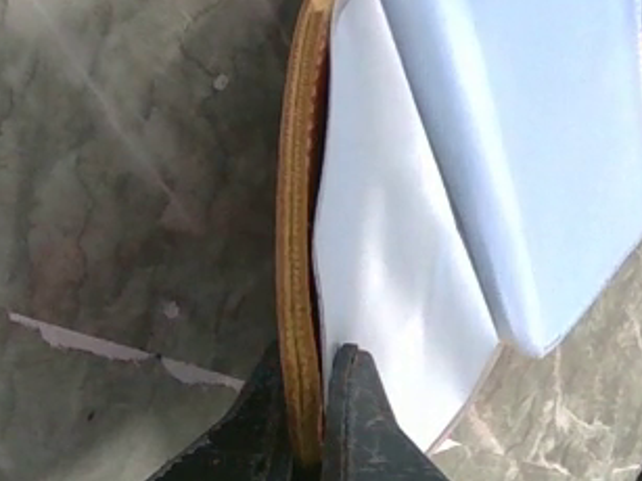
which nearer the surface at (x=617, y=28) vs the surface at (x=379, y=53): the surface at (x=379, y=53)
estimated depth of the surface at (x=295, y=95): 13.3 cm
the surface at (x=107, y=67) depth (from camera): 12.3 cm
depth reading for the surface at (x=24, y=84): 11.7 cm
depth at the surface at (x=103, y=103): 12.5 cm
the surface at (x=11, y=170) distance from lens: 12.0 cm
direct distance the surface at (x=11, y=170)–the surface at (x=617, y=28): 11.9 cm
